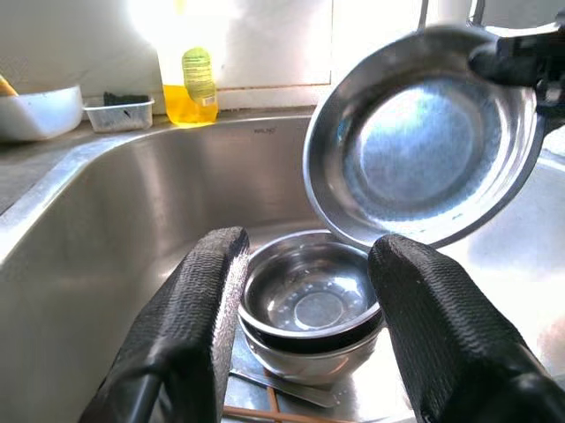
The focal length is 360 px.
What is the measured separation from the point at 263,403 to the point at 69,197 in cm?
25.6

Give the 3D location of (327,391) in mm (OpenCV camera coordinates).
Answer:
(41, 177, 343)

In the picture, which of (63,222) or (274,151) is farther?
(274,151)

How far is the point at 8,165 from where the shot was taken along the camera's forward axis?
0.355 metres

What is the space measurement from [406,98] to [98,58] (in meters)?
0.420

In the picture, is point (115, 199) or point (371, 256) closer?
point (371, 256)

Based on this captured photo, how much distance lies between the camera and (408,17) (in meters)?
0.553

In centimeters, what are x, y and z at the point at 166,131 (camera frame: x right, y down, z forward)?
(-15.4, -9.9, 46.4)

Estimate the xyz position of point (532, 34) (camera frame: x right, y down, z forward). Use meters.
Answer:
(0.122, -0.086, 0.178)

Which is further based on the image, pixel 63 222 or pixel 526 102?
pixel 63 222

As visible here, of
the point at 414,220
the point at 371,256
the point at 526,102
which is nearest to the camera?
the point at 371,256

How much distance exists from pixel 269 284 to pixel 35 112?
32.7 centimetres

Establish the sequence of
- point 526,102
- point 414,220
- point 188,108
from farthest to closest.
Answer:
1. point 188,108
2. point 414,220
3. point 526,102

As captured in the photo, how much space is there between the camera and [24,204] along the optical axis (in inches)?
10.66

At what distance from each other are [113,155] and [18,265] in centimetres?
20.6

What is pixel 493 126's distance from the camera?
0.239m

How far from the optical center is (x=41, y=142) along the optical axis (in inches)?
16.79

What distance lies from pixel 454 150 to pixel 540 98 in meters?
0.080

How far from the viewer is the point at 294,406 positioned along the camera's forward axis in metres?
0.331

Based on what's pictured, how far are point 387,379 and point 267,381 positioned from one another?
119 mm

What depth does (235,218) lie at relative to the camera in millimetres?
534

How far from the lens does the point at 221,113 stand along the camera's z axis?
0.536 meters

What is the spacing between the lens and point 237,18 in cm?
50.3
